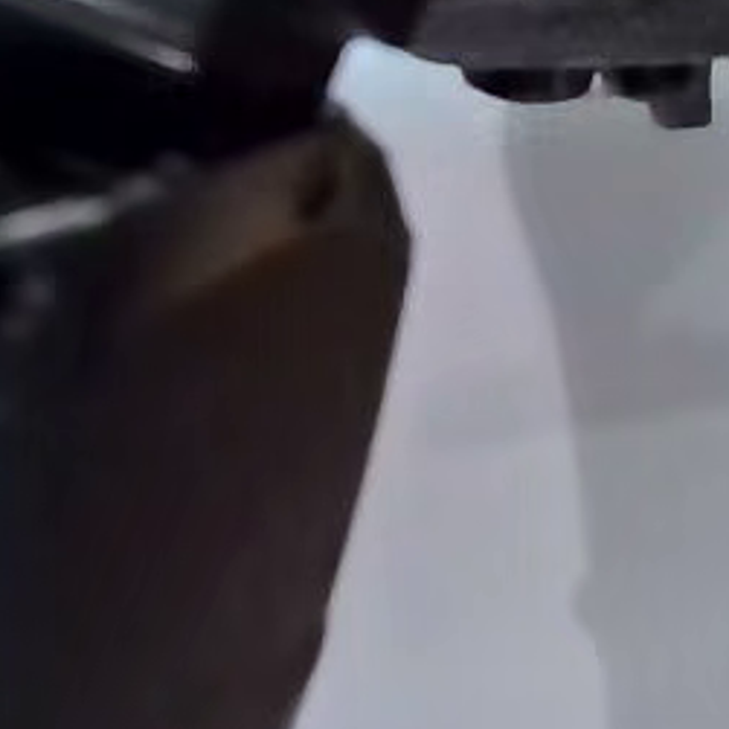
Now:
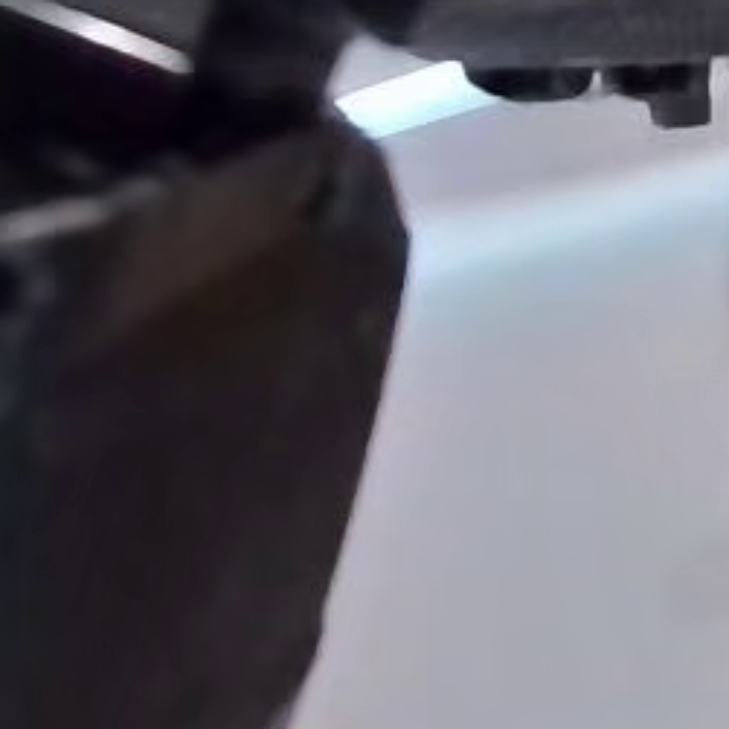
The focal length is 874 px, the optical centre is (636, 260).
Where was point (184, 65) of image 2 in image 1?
on the gripper
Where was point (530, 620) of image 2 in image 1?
hidden
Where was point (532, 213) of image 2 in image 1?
hidden
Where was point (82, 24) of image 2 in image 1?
moved
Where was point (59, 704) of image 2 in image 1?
on the gripper
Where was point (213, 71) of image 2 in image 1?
on the gripper
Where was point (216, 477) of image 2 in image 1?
on the gripper
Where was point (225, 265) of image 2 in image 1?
on the gripper
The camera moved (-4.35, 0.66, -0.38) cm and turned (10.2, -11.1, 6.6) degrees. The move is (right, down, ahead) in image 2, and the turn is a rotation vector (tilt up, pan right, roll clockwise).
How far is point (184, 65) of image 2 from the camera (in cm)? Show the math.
Same point in image 1: it moves with the camera, so can't triangulate
Estimated depth: about 4.3 cm
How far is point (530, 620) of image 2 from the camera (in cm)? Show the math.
Same point in image 1: hidden, so can't triangulate
Estimated depth: about 69.6 cm
